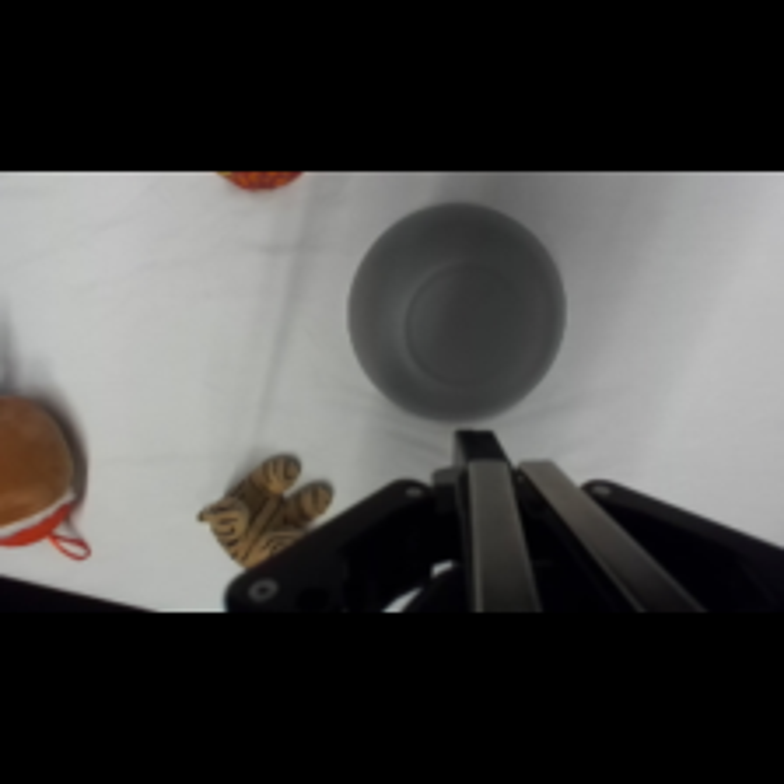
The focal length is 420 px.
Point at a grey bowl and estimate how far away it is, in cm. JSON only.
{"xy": [460, 313], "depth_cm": 28.7}
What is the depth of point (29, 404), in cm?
34.2
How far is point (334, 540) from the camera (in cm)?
9.4
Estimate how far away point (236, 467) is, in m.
0.38
